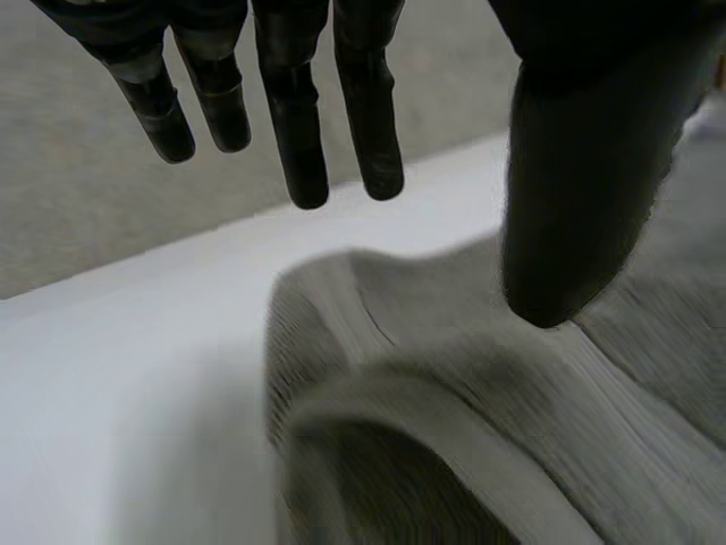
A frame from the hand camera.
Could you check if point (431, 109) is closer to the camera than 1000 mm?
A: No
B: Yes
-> B
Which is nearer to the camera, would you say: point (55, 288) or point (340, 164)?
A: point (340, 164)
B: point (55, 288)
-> B
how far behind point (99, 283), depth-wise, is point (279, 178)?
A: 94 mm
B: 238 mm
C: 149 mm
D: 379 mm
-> C
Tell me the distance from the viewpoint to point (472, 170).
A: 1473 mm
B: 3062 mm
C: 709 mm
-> C
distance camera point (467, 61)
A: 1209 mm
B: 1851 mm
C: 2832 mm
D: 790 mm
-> D
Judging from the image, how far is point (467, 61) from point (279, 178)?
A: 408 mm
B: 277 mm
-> A
